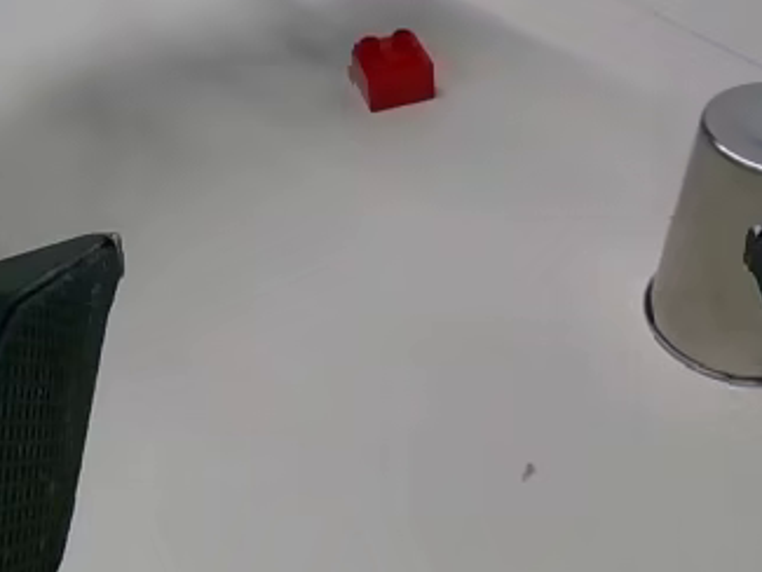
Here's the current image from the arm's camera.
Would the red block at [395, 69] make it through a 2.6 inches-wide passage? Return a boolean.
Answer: True
